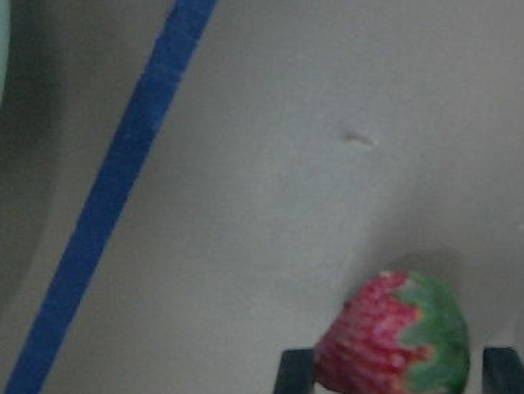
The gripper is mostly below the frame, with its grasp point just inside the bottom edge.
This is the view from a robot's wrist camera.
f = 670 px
Query: Compute the left/right, up/down and forward/back components of the move to the strawberry @ (394,354), in the hand frame.
Result: Estimate: 2 mm to the left, 16 mm up and 18 mm back.
